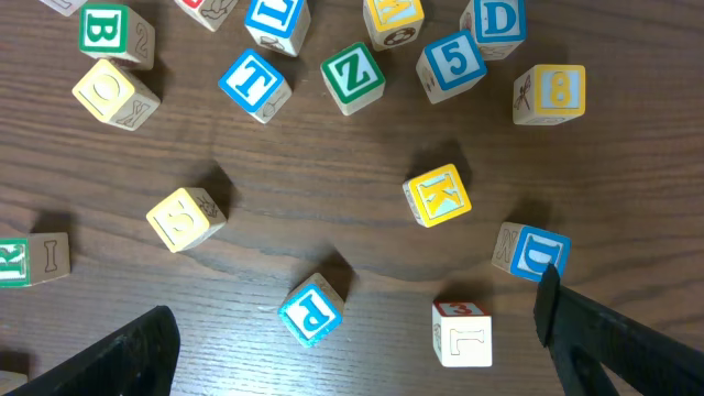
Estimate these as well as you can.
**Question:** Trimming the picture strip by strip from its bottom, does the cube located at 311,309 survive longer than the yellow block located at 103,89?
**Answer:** No

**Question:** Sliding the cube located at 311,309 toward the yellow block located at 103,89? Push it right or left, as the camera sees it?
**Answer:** Left

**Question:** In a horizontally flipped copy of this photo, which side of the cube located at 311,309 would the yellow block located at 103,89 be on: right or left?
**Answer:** Right

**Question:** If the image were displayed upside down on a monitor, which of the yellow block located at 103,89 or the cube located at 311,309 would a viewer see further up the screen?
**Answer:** The cube

